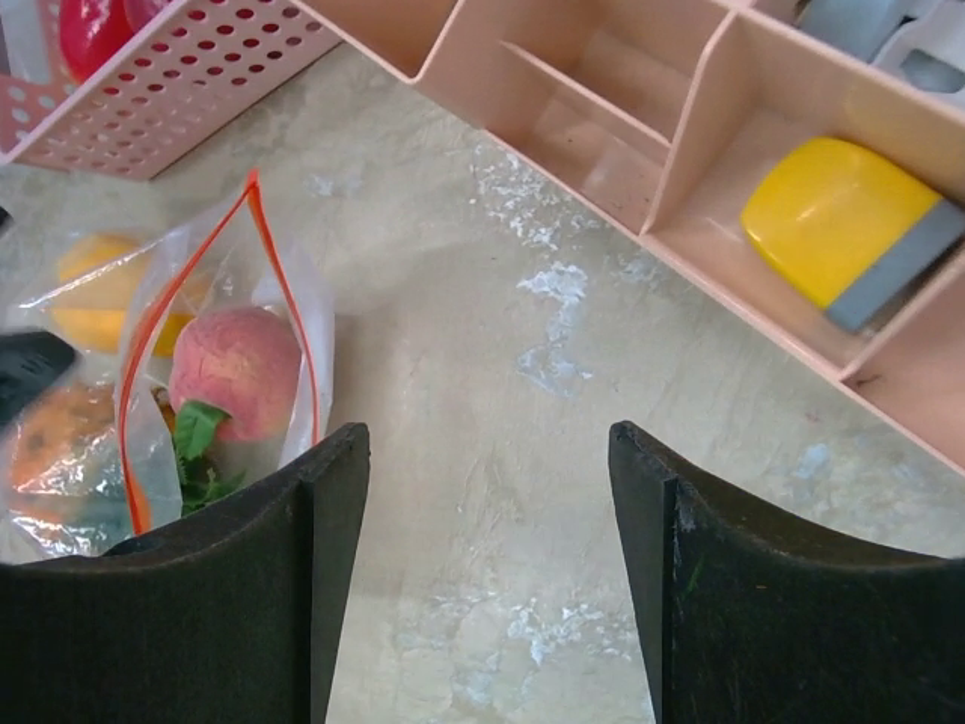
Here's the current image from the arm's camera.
Should the gripper move to the right or to the left in order to pull away from the glossy red fruit located at (x=95, y=29)? Right.
In this photo, would you say the pinkish fruit located at (x=235, y=355) is down or up from the pink basket located at (x=208, y=56)? Down.
To get the pinkish fruit located at (x=235, y=355) to the glossy red fruit located at (x=95, y=29), which way does it have to go in the frame: down or up? Up.
On which side of the pinkish fruit located at (x=235, y=355) does the gripper appear in the picture, right or left? Right.
Is the pink basket located at (x=208, y=56) over to the right of my hand? Nope.
